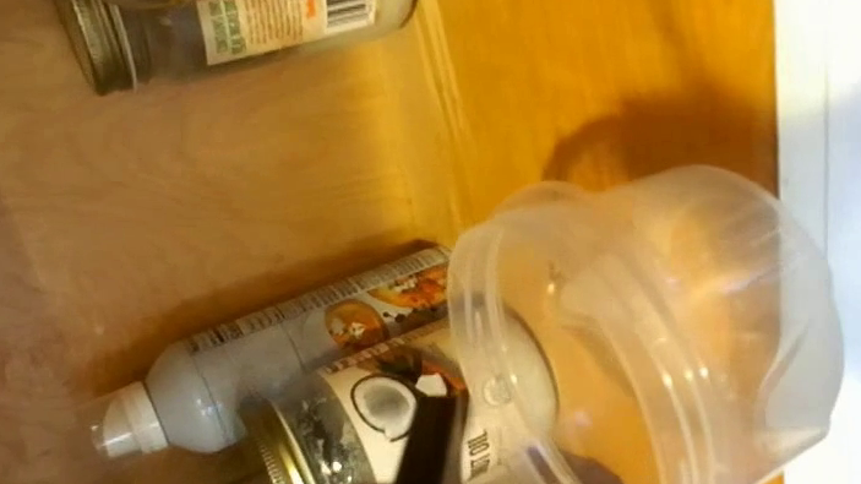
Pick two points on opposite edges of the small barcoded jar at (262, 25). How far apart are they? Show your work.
Physical size: about 14.0 cm
Edge pixels: (72, 43), (412, 12)
Size in pixels = sqrt((412 - 72)^2 + (43 - 12)^2) = 341 px
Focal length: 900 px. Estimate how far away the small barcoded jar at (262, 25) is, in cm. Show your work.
Depth = focal length * physical size / size in pixels = 900 * 14.0 / 341 = 37.0 cm
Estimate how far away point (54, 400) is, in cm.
43.7
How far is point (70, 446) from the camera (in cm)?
44.8
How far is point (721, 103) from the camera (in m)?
0.26
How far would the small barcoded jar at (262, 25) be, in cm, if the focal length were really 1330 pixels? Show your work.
Depth = focal length * physical size / size in pixels = 1330 * 14.0 / 341 = 54.6 cm
